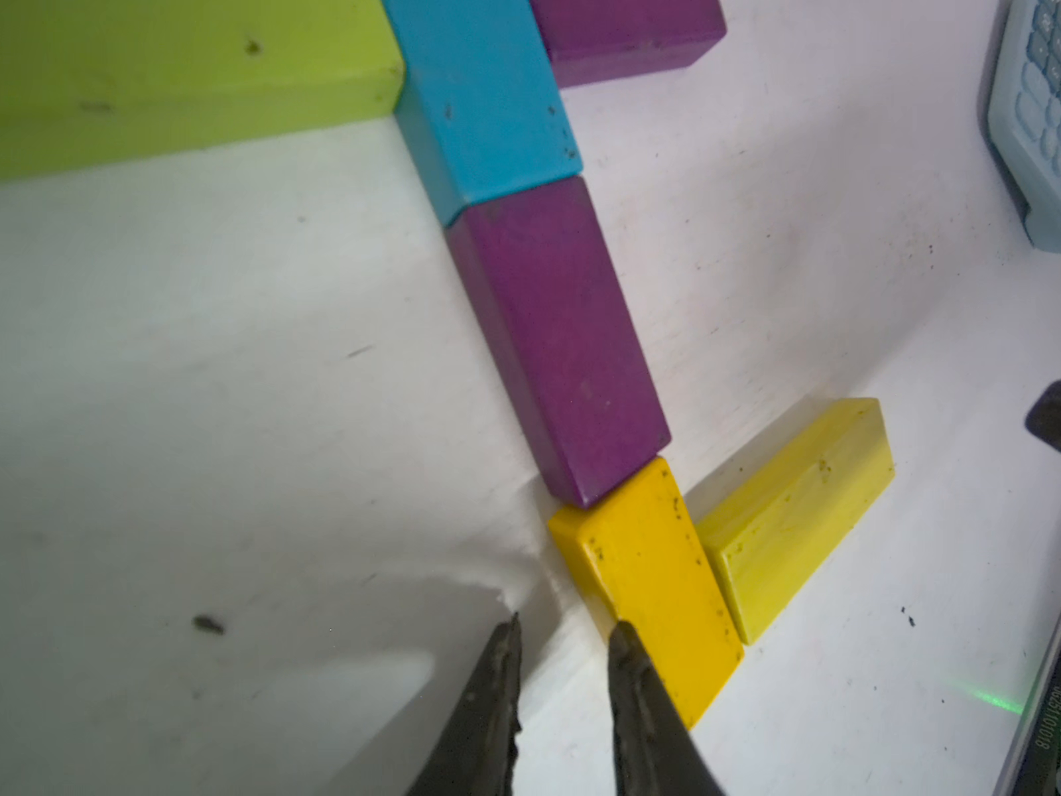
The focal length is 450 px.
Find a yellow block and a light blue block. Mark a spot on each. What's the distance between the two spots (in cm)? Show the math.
Yellow block: pixel (632, 551), depth ≈ 9.9 cm
Light blue block: pixel (482, 120), depth ≈ 8.0 cm
Difference in the image plane ≈ 8.4 cm
Depth difference = 9.9 - 8.0 = 1.9 cm
Total distance = √(difference in the image plane² + depth difference²) = √(8.4² + 1.9²) = 8.6 cm
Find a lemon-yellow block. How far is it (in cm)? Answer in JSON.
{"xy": [71, 84], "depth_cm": 5.4}
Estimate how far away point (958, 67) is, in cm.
22.0
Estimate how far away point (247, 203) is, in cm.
7.2
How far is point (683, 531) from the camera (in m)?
0.106
